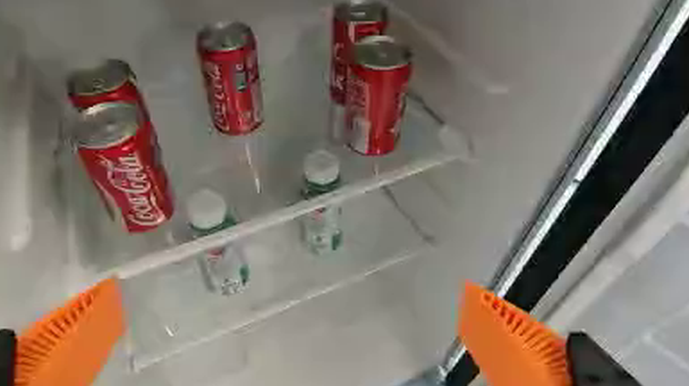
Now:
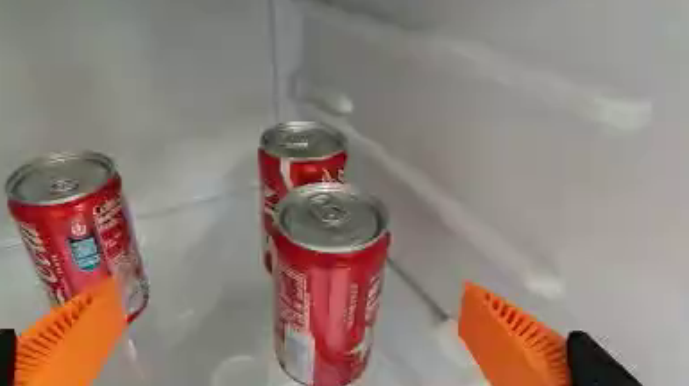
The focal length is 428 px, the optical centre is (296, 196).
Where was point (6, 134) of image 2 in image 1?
[157, 13]
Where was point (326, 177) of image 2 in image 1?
[376, 33]
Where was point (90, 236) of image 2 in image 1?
[243, 71]
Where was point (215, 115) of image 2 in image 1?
out of view
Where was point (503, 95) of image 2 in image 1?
out of view
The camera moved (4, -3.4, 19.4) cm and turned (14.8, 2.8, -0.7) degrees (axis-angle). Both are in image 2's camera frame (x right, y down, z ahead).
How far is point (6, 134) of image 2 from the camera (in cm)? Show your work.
Same point in image 1: (157, 13)
Lens distortion: small
With the camera's turn undone = (157, 13) rotated by (-14.8, -2.8, 0.7) degrees = (146, 130)
Parallax in x = 146 - 6 = 140 px
Pixels from centre = 146 - 296 = -150 px
Depth = (focal length * move right - pixels from centre * move ahead) / parallax = (428 * 4 - (-150) * 19.4) / 140 = (1712 - (-2910)) / 140 = 4622 / 140 = 33.0 cm
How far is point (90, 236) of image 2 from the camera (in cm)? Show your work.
Same point in image 1: (243, 71)
Lens distortion: small
With the camera's turn undone = (243, 71) rotated by (-14.8, -2.8, 0.7) degrees = (225, 184)
Parallax in x = 225 - 90 = 135 px
Pixels from centre = 225 - 296 = -71 px
Depth = (focal length * move right - pixels from centre * move ahead) / parallax = (428 * 4 - (-71) * 19.4) / 135 = (1712 - (-1377.4)) / 135 = 3089.4 / 135 = 22.9 cm
